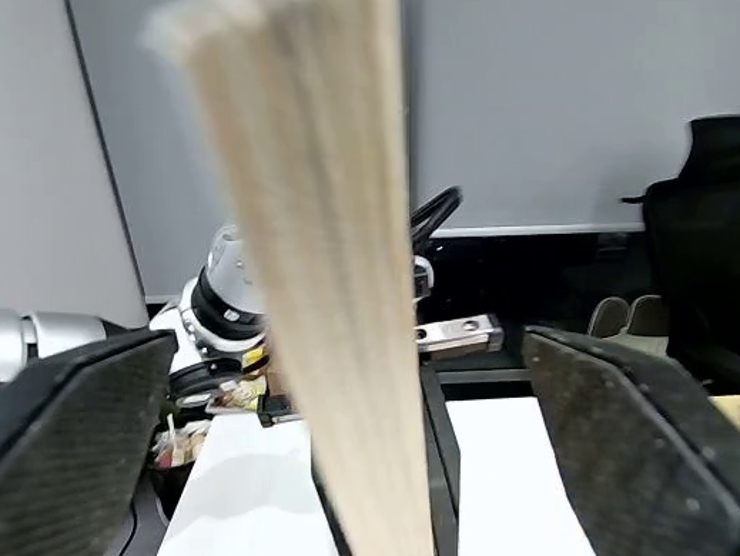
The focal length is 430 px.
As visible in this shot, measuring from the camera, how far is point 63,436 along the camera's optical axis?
5.9cm

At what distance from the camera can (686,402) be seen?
6.2 centimetres

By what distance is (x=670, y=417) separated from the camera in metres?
0.059

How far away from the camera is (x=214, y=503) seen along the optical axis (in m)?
0.481

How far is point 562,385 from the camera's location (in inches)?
3.19

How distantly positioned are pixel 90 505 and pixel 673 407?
0.088 metres

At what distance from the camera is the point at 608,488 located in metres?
0.068

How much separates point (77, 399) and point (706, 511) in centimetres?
8.5

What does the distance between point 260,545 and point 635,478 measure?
0.469 metres

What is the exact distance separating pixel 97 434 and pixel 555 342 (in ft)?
0.273

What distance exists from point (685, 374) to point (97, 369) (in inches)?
3.62

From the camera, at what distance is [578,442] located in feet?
0.252

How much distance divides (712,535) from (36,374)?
3.68 inches

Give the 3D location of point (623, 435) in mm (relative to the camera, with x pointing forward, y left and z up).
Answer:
(65, -38, -24)

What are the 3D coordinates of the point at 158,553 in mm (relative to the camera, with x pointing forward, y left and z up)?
(419, 219, -286)

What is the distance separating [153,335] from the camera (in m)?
0.087

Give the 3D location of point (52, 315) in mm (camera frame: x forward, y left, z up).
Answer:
(314, 239, -28)

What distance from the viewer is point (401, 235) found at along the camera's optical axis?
89 mm
